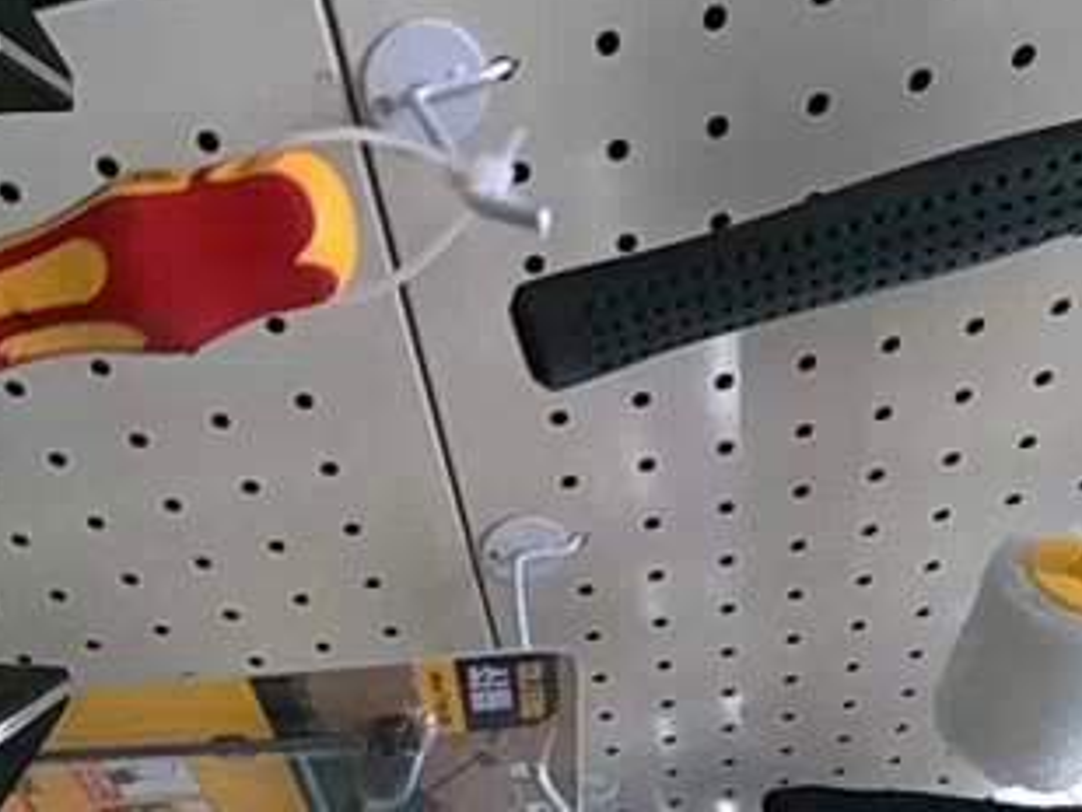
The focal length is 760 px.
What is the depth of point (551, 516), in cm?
28.9
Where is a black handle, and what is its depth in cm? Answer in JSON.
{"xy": [831, 236], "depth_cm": 14.9}
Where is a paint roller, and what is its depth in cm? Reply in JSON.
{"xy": [1055, 684], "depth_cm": 19.7}
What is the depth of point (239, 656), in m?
0.314
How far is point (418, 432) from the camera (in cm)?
26.5
